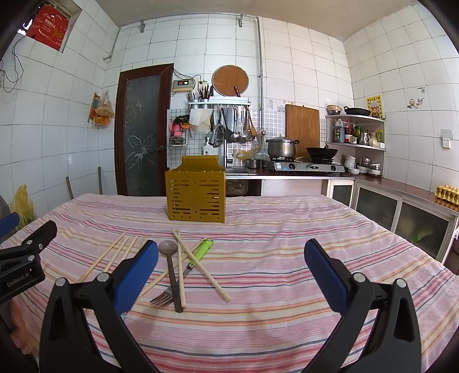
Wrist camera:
The true width of the pot at (279, 147) is 23.1cm.
The distance from the camera to the metal spoon at (168, 248) comes out to 29.7cm.
distance from the pot at (279, 147) to the metal spoon at (168, 248) is roughly 125.7cm
